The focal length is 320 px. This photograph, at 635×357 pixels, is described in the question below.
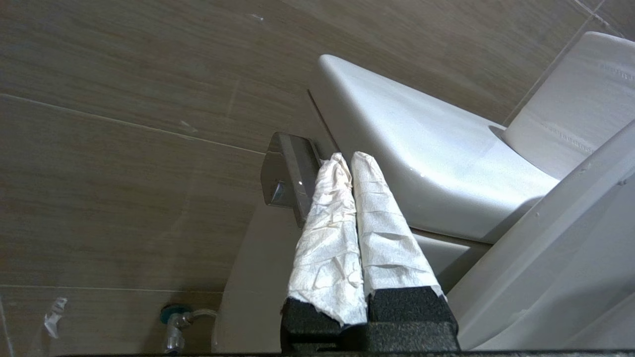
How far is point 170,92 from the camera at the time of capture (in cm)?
33.1

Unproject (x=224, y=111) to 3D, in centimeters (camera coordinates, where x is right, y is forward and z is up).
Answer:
(-10.5, 36.0, 7.9)

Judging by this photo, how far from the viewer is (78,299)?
1.624 feet

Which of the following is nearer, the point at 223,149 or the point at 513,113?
the point at 223,149

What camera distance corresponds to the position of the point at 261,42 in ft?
1.057

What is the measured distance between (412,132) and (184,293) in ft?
1.676

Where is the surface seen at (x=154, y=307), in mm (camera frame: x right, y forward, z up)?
(-283, 549, -216)

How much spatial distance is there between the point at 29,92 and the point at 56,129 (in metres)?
0.040

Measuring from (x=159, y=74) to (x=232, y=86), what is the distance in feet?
0.234

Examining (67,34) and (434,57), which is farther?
(434,57)

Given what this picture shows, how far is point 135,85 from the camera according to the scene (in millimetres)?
317

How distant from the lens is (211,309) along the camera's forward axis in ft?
1.910

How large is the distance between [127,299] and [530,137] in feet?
1.951

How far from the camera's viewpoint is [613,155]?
12.4 cm

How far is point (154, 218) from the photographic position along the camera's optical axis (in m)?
0.431

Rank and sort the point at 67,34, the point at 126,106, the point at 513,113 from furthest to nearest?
the point at 513,113, the point at 126,106, the point at 67,34

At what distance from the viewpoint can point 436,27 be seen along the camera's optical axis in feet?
1.168

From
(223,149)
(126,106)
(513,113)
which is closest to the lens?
(126,106)

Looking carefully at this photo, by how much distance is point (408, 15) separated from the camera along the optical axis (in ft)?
1.118

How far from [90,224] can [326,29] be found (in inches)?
14.91

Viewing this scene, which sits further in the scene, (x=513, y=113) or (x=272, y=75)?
(x=513, y=113)

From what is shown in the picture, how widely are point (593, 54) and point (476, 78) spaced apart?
18.7 centimetres

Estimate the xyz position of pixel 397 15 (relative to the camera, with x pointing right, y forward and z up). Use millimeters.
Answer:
(84, 338, 176)
